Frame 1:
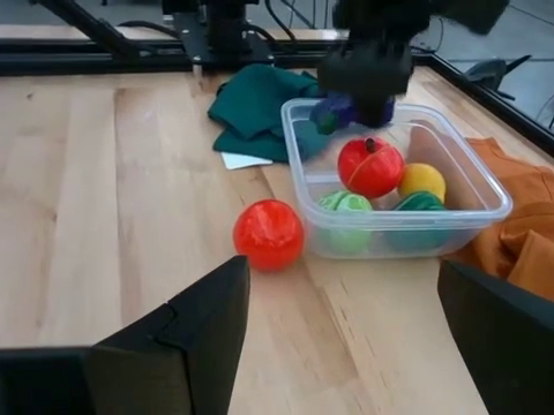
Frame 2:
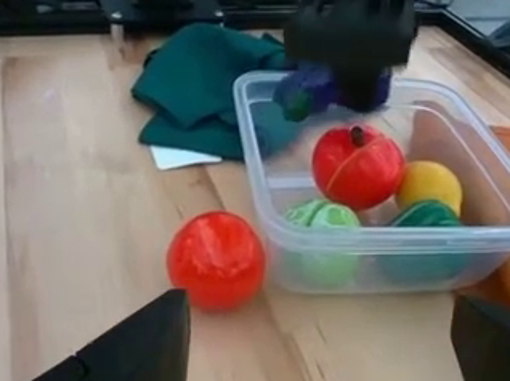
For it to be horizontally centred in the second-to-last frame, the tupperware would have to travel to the left.
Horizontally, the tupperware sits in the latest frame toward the right.
